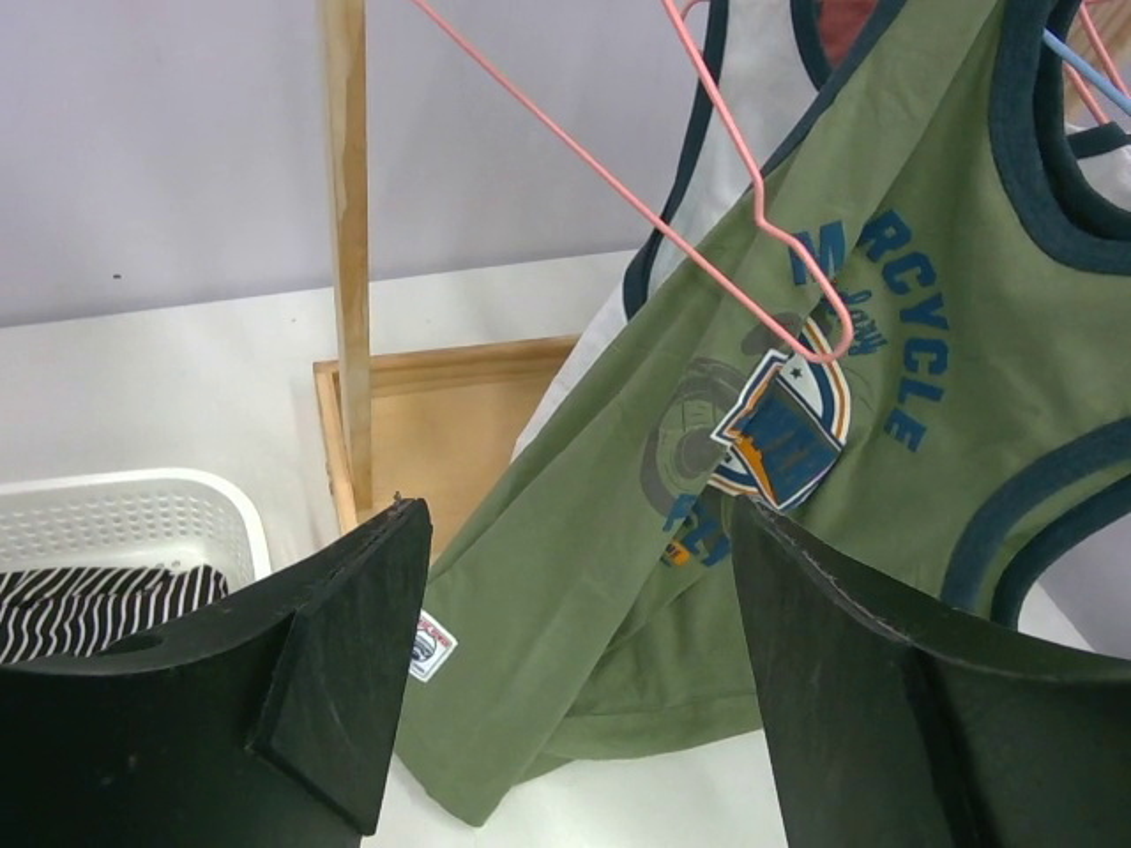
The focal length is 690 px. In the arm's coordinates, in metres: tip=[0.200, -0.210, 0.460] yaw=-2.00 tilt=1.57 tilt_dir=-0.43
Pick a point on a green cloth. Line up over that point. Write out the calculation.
Green cloth: at (555, 619)
Going straight down, the gripper lands at: (441, 846)
Gap right in the image ≈ 0.050 m
Gap up in the image ≈ 0.111 m
Image right, in the arm's axes = (cos(yaw), sin(yaw)) = (cos(-2.00), sin(-2.00)) = (-0.416, -0.909)
Image up, in the arm's axes = (-sin(yaw), cos(yaw)) = (0.909, -0.416)
Move = gap right × image right + gap up × image up = 0.050 × (-0.416, -0.909) + 0.111 × (0.909, -0.416) = (0.080, -0.092) m
Target = tip + move = (0.200, -0.210) + (0.080, -0.092) = (0.280, -0.302) m
Length of the move = √(0.080² + (-0.092)²) = 0.122 m
Lined up before moving (within 0.02 m)? 0.122 ≥ 0.02, so no
